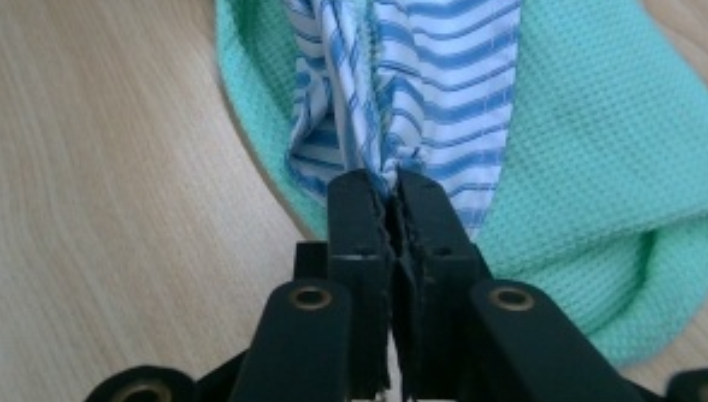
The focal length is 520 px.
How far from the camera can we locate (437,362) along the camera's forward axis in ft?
0.260

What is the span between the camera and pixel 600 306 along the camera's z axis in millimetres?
139

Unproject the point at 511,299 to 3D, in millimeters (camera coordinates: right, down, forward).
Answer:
(22, 14, 75)

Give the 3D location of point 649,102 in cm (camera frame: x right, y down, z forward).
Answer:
(8.0, -2.7, 14.4)

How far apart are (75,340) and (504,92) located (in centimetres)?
11.8

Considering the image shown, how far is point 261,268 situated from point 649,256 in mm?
104

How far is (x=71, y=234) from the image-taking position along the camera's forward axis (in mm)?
128

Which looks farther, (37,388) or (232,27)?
(232,27)

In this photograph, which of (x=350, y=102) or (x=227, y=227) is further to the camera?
(x=227, y=227)

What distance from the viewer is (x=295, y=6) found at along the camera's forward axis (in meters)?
0.121

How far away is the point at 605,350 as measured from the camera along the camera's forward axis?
0.135 metres

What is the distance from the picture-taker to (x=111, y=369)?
12.0cm

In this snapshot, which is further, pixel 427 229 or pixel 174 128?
pixel 174 128

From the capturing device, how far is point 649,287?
14.1 centimetres

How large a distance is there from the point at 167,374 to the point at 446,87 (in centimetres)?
9.8

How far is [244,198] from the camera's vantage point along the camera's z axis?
5.40 inches

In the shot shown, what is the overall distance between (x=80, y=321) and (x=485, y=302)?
0.320 ft

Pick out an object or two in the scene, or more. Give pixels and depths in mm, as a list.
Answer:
- striped cloth [429, 25]: 137 mm
